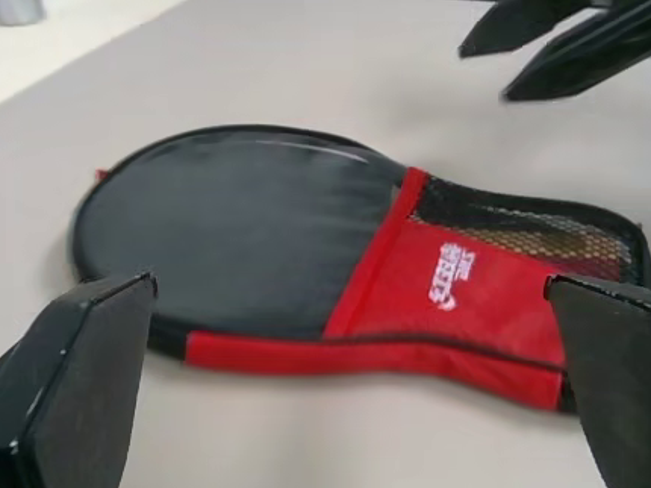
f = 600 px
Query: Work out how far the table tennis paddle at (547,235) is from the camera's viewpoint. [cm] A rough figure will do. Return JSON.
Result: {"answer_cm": 30}
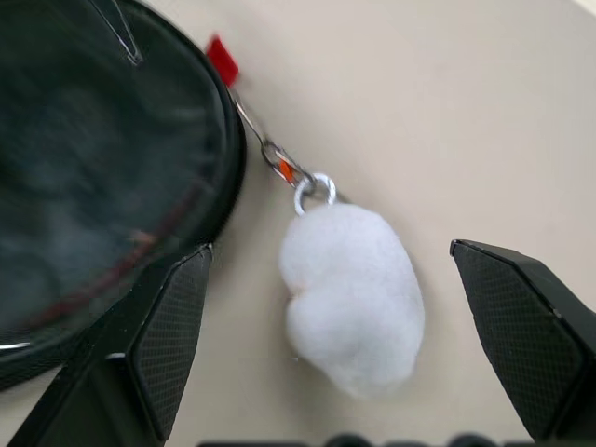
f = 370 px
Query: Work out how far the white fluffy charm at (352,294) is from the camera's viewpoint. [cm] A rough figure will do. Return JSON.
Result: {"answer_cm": 12}
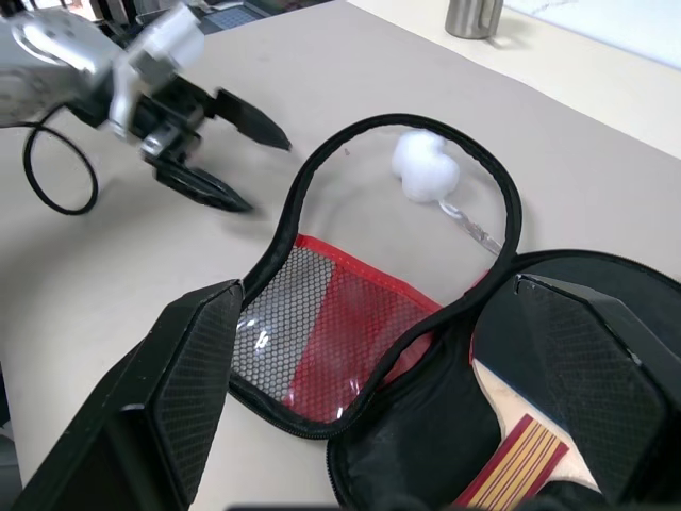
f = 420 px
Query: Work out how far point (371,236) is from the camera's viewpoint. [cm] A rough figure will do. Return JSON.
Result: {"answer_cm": 34}
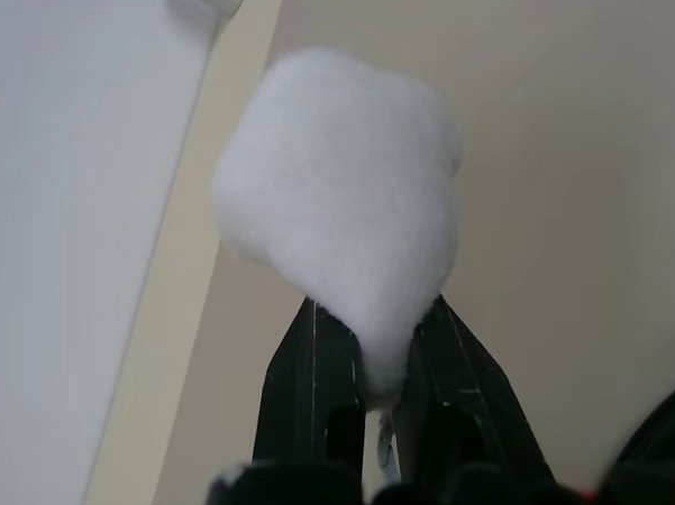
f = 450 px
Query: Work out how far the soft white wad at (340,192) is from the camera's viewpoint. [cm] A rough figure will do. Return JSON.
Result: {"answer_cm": 7}
